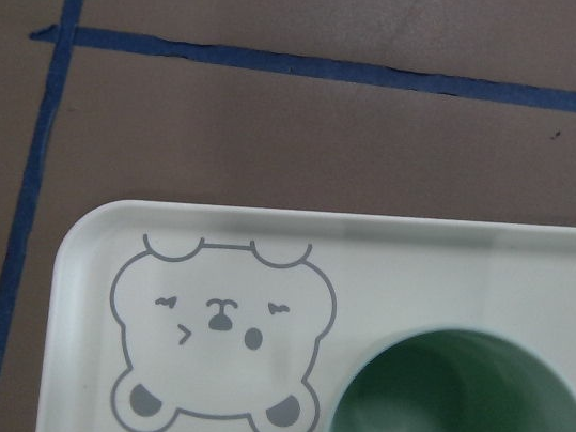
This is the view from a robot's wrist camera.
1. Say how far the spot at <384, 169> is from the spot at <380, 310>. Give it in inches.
Roughly 2.6 inches
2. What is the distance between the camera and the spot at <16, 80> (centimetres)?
Roughly 24.7 centimetres
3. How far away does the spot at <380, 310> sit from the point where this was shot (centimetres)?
Roughly 22.1 centimetres
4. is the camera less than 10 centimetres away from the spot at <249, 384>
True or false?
False
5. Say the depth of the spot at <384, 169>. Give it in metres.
Roughly 0.230 metres
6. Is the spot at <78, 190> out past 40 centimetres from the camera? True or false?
False
